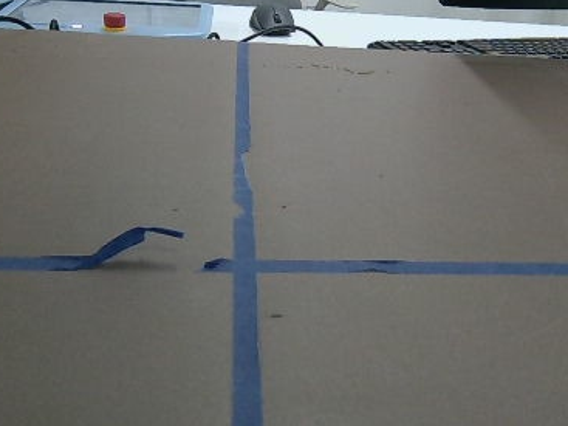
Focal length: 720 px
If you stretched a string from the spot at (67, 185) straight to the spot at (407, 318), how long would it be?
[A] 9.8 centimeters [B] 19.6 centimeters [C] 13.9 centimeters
[B] 19.6 centimeters
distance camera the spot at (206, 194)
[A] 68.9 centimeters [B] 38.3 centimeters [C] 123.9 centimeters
[B] 38.3 centimeters
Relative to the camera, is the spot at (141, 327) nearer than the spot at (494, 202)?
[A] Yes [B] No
[A] Yes
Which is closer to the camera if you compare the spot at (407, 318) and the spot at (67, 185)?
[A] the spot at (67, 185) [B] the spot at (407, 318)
[B] the spot at (407, 318)
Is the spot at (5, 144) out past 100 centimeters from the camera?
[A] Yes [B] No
[B] No
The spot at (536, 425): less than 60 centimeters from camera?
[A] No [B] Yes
[B] Yes
